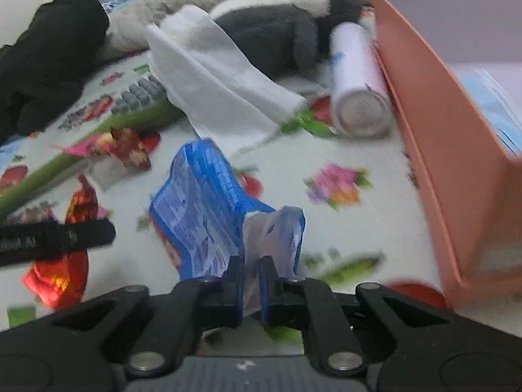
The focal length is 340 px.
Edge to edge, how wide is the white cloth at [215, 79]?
97 millimeters
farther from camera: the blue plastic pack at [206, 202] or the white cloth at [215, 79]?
the white cloth
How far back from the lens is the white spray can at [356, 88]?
295 millimeters
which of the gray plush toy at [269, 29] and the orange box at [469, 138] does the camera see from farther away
the gray plush toy
